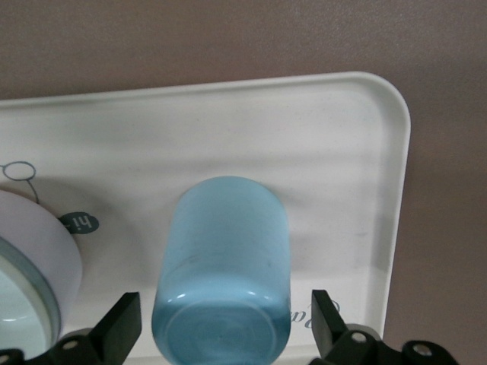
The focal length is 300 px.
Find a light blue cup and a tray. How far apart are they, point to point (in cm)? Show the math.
Light blue cup: pixel (222, 304), depth ~ 10.6 cm
Tray: pixel (109, 160), depth ~ 17.2 cm
Difference in the image plane ~ 9.2 cm
Depth difference = 17.2 - 10.6 = 6.6 cm
Distance = sqrt(difference in the image plane**2 + depth difference**2) = sqrt(9.2**2 + 6.6**2) = 11.3 cm
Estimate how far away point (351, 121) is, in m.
0.166
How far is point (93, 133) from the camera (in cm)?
16.6
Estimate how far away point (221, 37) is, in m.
0.150
